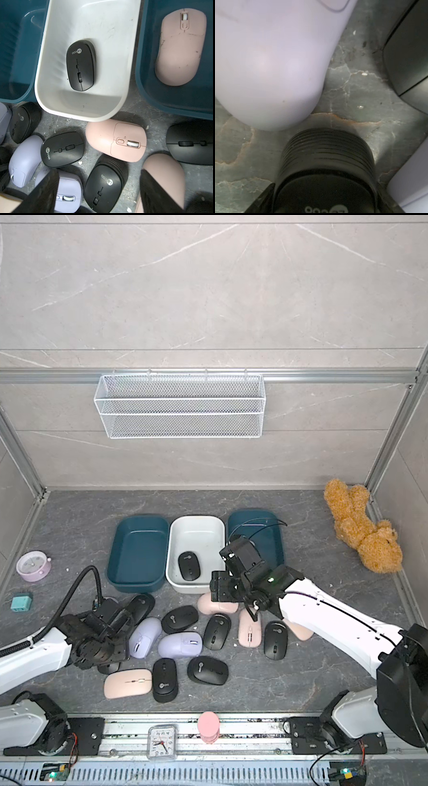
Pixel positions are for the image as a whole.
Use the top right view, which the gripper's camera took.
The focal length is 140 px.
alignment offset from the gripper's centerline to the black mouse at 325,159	0.1 centimetres right, 4.1 centimetres up.
